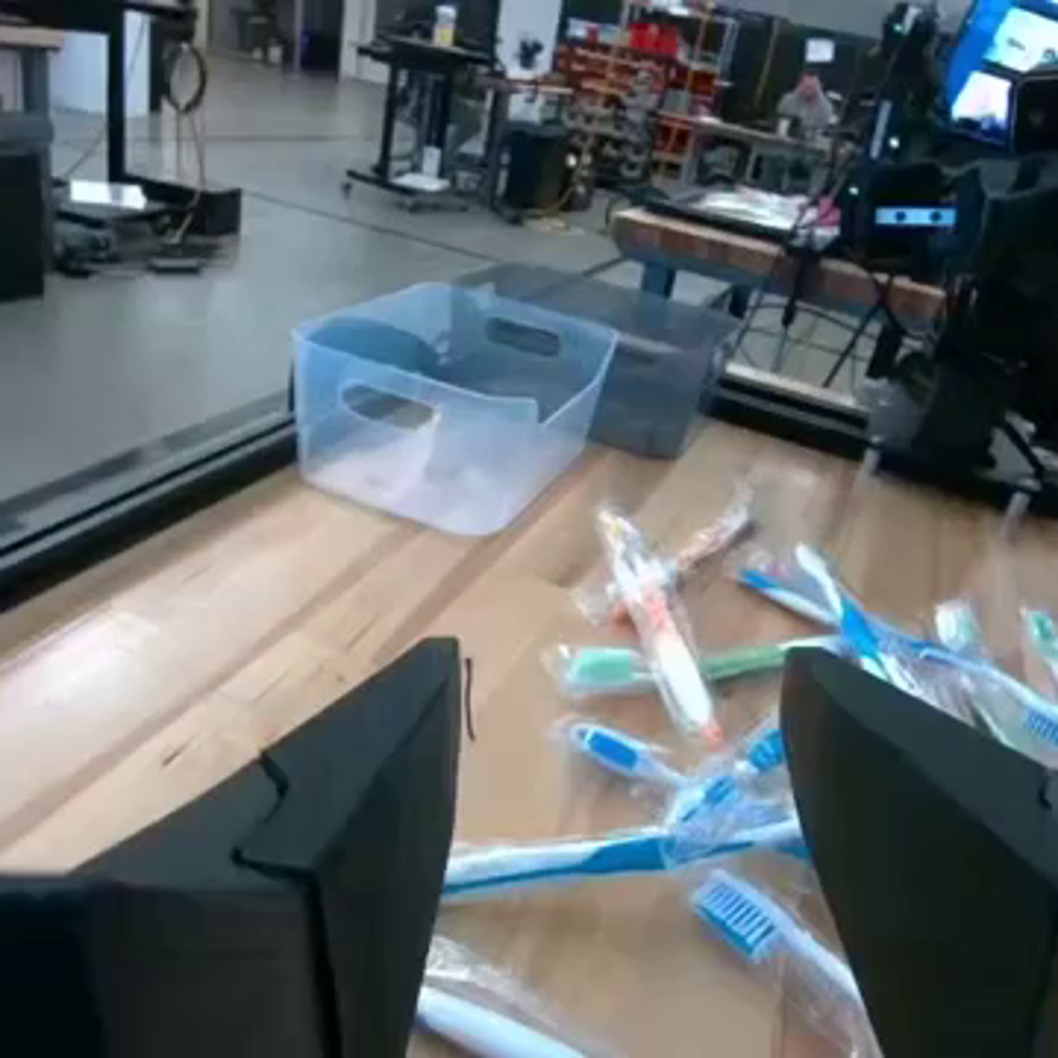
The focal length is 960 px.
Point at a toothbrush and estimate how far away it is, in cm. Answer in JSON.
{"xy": [742, 912], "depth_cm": 29.4}
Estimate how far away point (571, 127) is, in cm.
483.6
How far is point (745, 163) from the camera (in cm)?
425.1
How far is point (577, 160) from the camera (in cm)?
489.5
